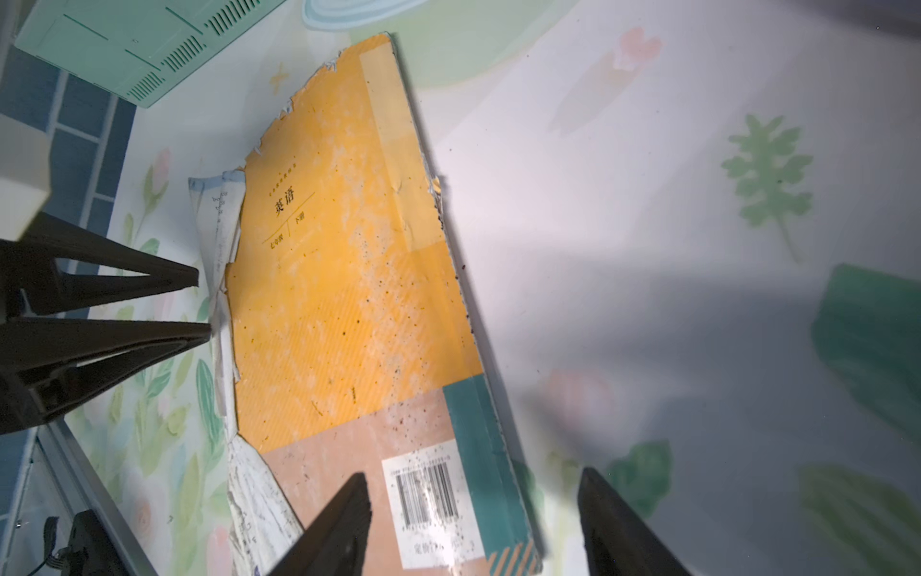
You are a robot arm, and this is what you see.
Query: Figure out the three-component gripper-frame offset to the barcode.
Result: Looks like 1.7 cm left, 5.0 cm down and 3.0 cm forward.
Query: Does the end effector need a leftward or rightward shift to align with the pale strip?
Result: From what I can see, left.
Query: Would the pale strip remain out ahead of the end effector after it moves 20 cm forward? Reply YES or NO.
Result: NO
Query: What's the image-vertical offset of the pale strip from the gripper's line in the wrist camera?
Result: Just 8.6 cm up.
